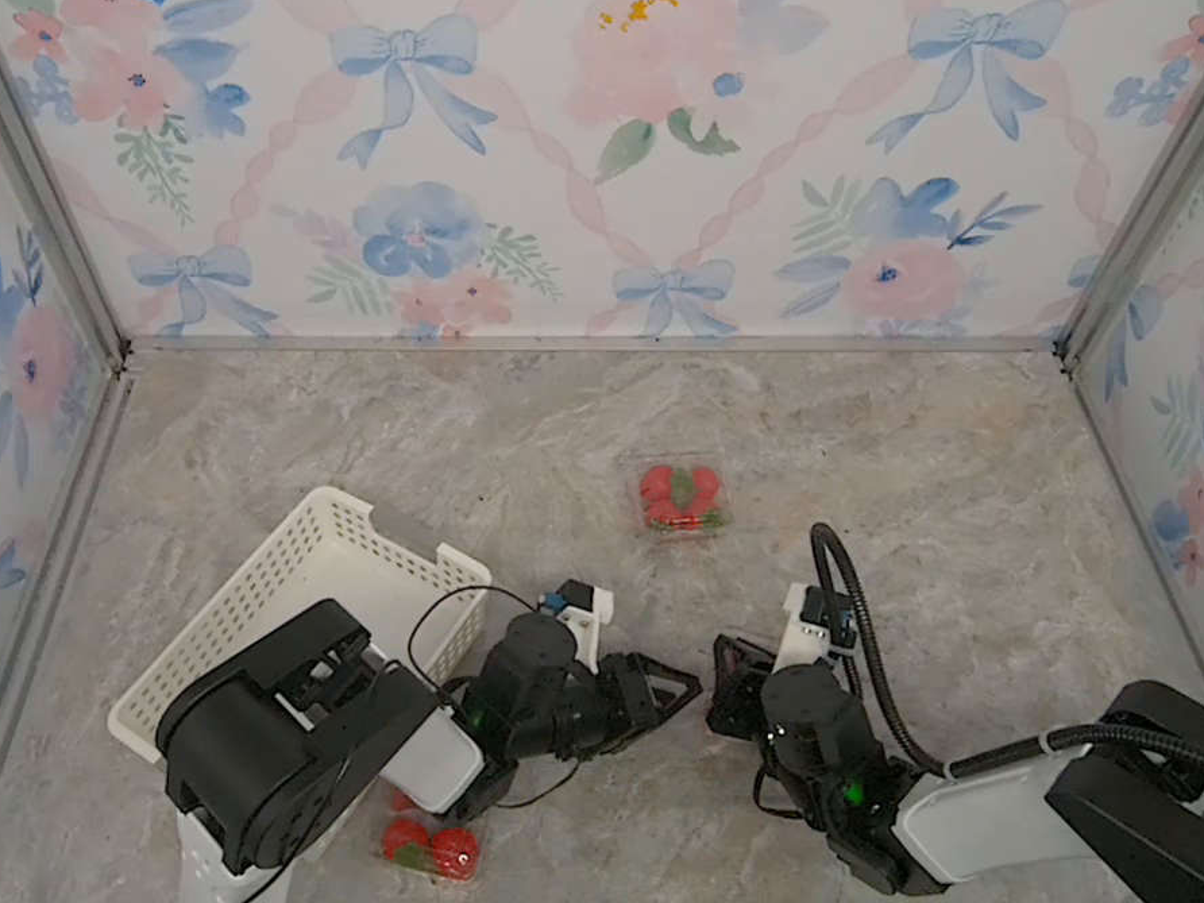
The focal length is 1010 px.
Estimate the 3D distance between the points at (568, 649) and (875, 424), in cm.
57.1
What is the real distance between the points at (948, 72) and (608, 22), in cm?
34.4
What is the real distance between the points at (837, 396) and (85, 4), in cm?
89.1
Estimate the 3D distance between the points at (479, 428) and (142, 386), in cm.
41.5
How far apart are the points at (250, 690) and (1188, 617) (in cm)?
99.0
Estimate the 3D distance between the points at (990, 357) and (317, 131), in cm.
83.0
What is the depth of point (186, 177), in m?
1.095
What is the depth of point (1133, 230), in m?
1.119
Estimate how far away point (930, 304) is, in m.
1.238
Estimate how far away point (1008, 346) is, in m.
1.261
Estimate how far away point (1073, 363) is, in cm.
125.4
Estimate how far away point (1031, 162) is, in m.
1.074
